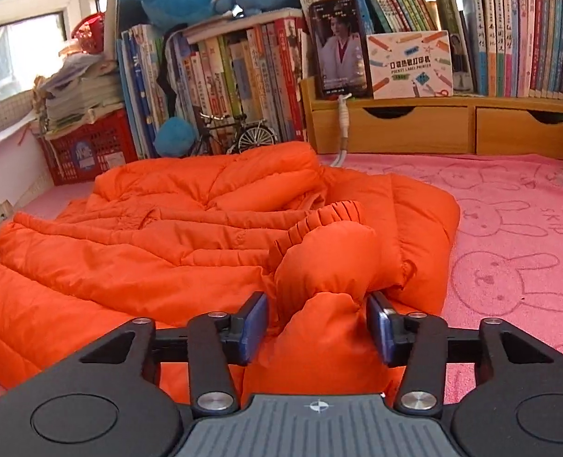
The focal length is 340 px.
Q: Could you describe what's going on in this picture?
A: A black two-fingered gripper is at a puffy orange garment spread over a pink surface with rabbit outlines on it. Behind it are rows of books, a wooden unit with drawers, a small model bicycle and a red basket stacked with papers.
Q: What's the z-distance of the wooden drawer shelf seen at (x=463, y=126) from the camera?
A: 41.5 cm
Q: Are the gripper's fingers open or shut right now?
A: Open, with orange fabric between them.
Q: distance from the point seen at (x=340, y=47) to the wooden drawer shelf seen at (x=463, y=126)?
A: 21.7 cm
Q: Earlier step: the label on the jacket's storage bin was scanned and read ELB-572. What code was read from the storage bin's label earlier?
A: The storage bin's label read ELB-572.
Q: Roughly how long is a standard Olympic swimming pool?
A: 50 metres.
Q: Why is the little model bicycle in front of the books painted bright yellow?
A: It's not yellow; it's black.
